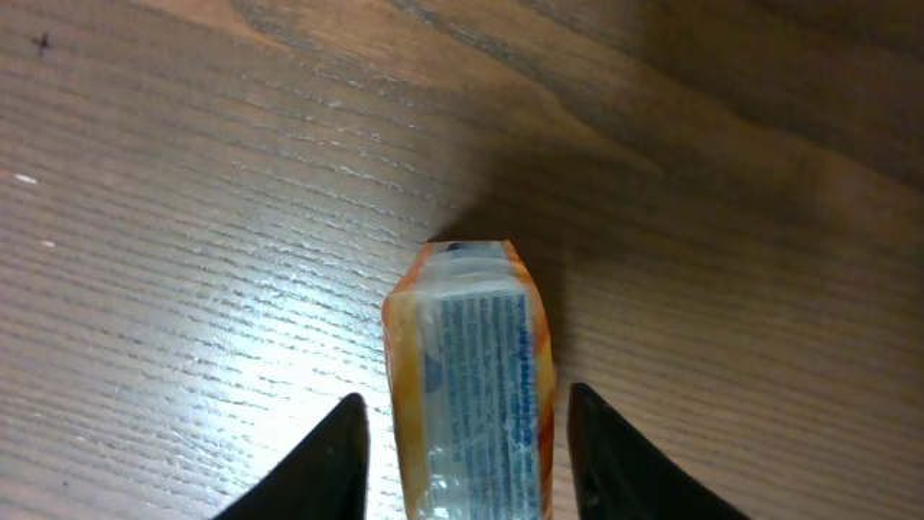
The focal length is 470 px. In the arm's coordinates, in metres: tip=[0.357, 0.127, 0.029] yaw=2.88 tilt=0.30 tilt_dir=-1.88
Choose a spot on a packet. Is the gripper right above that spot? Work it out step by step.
Packet: at (464, 315)
Spot straight below the gripper: (456, 430)
Error right in the image ≈ 0.001 m
Error up in the image ≈ 0.028 m
Image right, in the arm's axes = (cos(yaw), sin(yaw)) = (cos(2.88), sin(2.88)) = (-0.966, 0.259)
Image up, in the arm's axes = (-sin(yaw), cos(yaw)) = (-0.259, -0.966)
Move = error right × image right + error up × image up = 0.001 × (-0.966, 0.259) + 0.028 × (-0.259, -0.966) = (-0.008, -0.027) m
New position = tip + move = (0.357, 0.127) + (-0.008, -0.027) = (0.349, 0.100) m
Length of the move = √((-0.008)² + (-0.027)²) = 0.028 m
Lined up (within 0.02 m)? 0.028 ≥ 0.02, so no
